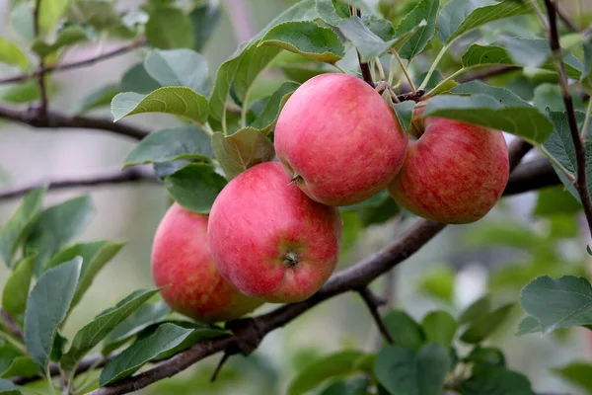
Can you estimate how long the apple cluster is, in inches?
The span of the apple cluster along its longest direction is 8.0 inches.

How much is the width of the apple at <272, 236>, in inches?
The width across the apple at <272, 236> works out to 3.0 inches.

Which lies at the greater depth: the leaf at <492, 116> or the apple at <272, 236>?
Checking the leaf at <492, 116> against the apple at <272, 236>, the farther from the camera turns out to be the apple.

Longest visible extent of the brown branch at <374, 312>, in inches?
The estimated length of the brown branch at <374, 312> is 1.7 inches.

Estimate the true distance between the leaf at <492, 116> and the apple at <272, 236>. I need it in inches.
In the real scene, the leaf at <492, 116> and the apple at <272, 236> are separated by 5.6 inches, point to point.

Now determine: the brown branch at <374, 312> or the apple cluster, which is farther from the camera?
Depth comparison of the brown branch at <374, 312> and the apple cluster: the farther is the brown branch.

